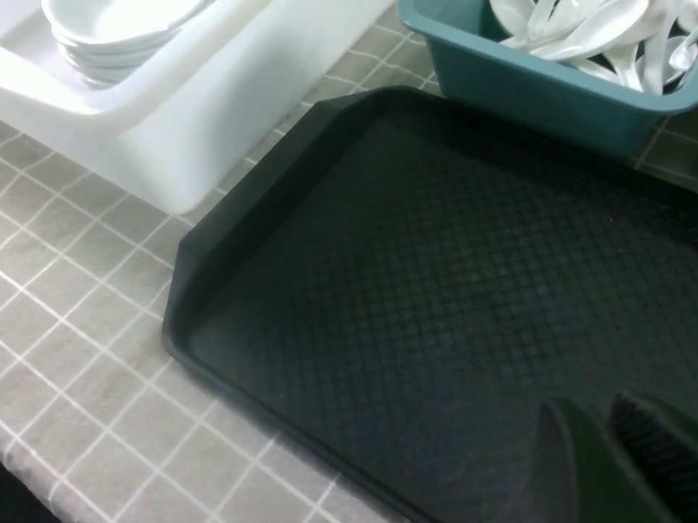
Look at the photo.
[request] Out of the spot at pixel (x=251, y=62) and the spot at pixel (x=283, y=494), which is closer in?
(a) the spot at pixel (x=283, y=494) (b) the spot at pixel (x=251, y=62)
[reply] a
[request] Out of the spot at pixel (x=376, y=239) and the spot at pixel (x=29, y=474), which is closer in?
(a) the spot at pixel (x=376, y=239) (b) the spot at pixel (x=29, y=474)
[reply] b
[request] depth from camera for the spot at pixel (x=362, y=266)
(a) 318 millimeters (b) 137 millimeters (c) 485 millimeters (d) 209 millimeters
[reply] c
[request] I need to know: is the spot at pixel (x=246, y=31) over 300 millimeters from the camera?
(a) No (b) Yes
[reply] b
[request] What's the distance from my viewpoint to the spot at pixel (x=70, y=301)?
(a) 2484 millimeters (b) 1457 millimeters (c) 855 millimeters (d) 502 millimeters
[reply] d
[request] Say how far the spot at pixel (x=283, y=494) is from the spot at pixel (x=376, y=239).
(a) 196 millimeters (b) 105 millimeters
[reply] a
